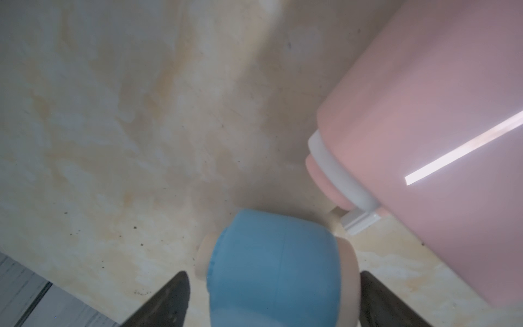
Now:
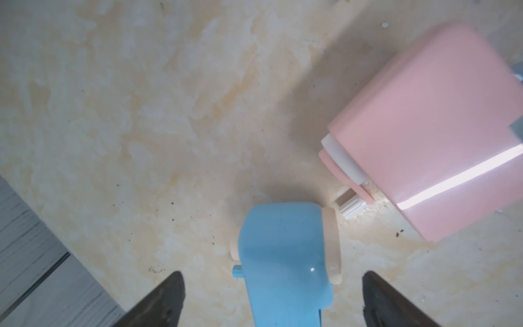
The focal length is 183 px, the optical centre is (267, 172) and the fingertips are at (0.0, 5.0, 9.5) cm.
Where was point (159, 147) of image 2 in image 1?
[96, 164]
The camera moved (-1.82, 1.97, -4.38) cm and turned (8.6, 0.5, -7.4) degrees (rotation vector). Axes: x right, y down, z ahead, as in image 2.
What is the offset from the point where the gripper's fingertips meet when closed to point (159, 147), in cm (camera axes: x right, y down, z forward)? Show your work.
In image 1: (96, 164)
Lens distortion: small
Corrected for the turn = (96, 164) rotated by (-8.6, -0.5, 7.4) degrees = (94, 169)
Parallax in x = 94 - 159 = -65 px
Pixels from centre = 94 - 267 = -173 px
Depth = (focal length * move right - pixels from centre * move ahead) / parallax = (183 * (-1.82) - (-173) * (-4.38)) / (-65) = (-333.06 - 757.74) / (-65) = -1090.8 / (-65) = 16.8 cm
Right of the camera = (x - centre x) * depth / focal length = (159 - 267) * 16.8 / 183 = -9.9 cm
Down from the camera = (y - centre y) * depth / focal length = (147 - 172) * 16.8 / 183 = -2.3 cm
From the fingertips = (right, down, depth) - fingertips = (-9.9, -2.3, 16.8) - (0.0, 5.0, 9.5) = (-9.9, -7.3, 7.3) cm
If I closed now, would that point be between the fingertips? no
